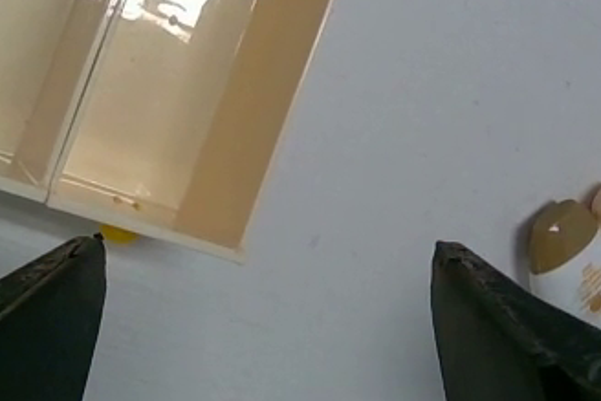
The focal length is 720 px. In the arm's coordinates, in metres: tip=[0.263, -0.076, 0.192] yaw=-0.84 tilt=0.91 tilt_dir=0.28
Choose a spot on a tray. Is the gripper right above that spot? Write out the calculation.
Tray: at (268, 75)
Where the gripper would land: (86, 182)
Gap right in the picture ~ 0.071 m
Gap up in the picture ~ 0.043 m
Picture right, in the arm's axes = (cos(yaw), sin(yaw)) = (cos(-0.84), sin(-0.84)) = (0.667, -0.745)
Picture up, in the arm's axes = (-sin(yaw), cos(yaw)) = (0.745, 0.667)
Move = gap right * picture right + gap up * picture up = 0.071 * (0.667, -0.745) + 0.043 * (0.745, 0.667) = (0.079, -0.024) m
Target = tip + move = (0.263, -0.076) + (0.079, -0.024) = (0.342, -0.100) m
Distance to move = sqrt(0.079**2 + (-0.024)**2) = 0.083 m
Lined up (within 0.02 m)? 0.083 >= 0.02, so no
